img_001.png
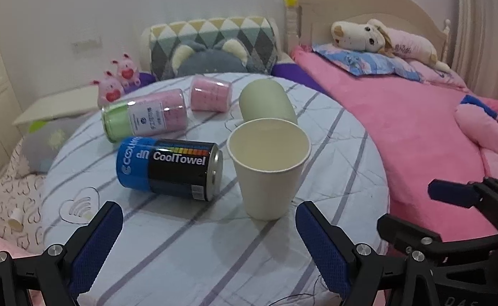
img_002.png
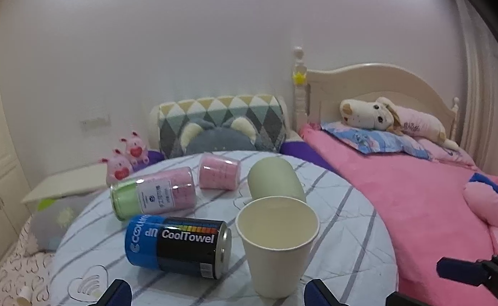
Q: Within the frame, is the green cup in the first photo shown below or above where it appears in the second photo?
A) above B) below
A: A) above
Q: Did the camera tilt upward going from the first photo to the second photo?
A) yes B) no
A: A) yes
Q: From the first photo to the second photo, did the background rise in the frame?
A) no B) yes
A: A) no
